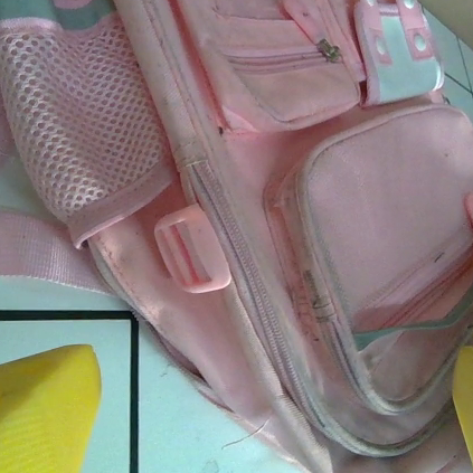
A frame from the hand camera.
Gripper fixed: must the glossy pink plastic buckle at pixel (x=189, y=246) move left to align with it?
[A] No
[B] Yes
[A]
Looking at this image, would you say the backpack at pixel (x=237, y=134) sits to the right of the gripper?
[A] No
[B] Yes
[A]
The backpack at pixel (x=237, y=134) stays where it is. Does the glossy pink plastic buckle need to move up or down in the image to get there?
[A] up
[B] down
[A]
